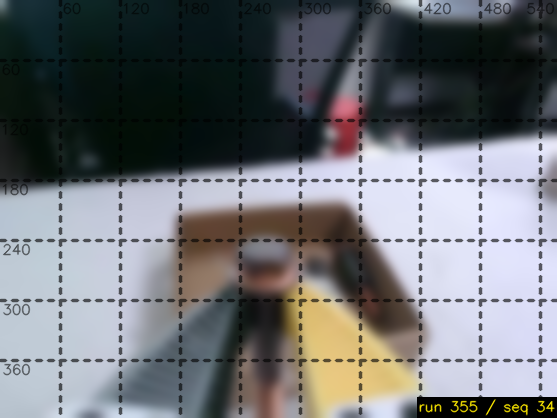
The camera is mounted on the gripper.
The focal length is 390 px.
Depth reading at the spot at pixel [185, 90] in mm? 614 mm
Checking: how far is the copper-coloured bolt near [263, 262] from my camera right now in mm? 114 mm
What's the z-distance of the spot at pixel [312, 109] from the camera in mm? 705 mm
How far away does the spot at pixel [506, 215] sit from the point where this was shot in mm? 436 mm
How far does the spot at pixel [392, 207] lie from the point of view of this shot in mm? 436 mm
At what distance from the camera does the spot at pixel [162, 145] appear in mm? 679 mm
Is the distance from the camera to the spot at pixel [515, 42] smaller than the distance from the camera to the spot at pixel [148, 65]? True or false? False
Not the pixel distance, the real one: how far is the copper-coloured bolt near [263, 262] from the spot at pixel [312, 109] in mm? 625 mm
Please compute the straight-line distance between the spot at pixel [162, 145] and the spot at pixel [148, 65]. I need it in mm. 143 mm
